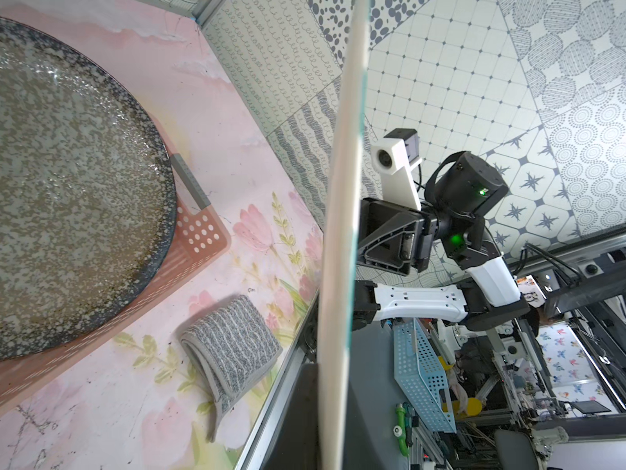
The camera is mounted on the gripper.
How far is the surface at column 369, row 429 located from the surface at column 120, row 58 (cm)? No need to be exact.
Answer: 62 cm or so.
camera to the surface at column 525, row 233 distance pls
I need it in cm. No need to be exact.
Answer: Around 69 cm.
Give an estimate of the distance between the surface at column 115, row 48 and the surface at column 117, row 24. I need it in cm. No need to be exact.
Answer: Straight line: 6 cm.
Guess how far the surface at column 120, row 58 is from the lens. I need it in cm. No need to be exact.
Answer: It's 46 cm away.
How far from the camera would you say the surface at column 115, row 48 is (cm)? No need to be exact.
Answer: Around 46 cm.
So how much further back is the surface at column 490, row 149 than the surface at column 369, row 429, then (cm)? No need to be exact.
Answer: My estimate is 57 cm.
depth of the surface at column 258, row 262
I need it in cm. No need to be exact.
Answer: I'd say 54 cm.
